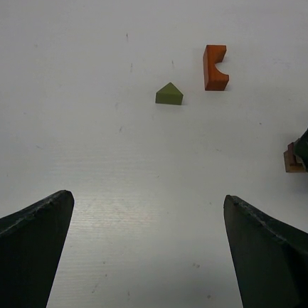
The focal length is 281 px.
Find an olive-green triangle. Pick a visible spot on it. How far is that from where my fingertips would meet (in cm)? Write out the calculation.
Where the fingertips would meet: pixel (146, 199), depth ~ 14.9 cm
Olive-green triangle: pixel (169, 95), depth ~ 39.0 cm
Ahead = object depth - fingertip depth = 39.0 - 14.9 = 24.1 cm
Right of the fingertips ~ 2.2 cm
Down from the fingertips ~ -11.9 cm
Straight-line distance = sqrt(ahead**2 + right**2 + down**2) = sqrt(24.1**2 + 2.2**2 + (-11.9)**2) = 27.0 cm
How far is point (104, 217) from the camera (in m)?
0.37
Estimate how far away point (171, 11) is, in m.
0.46
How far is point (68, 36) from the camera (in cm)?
43.8
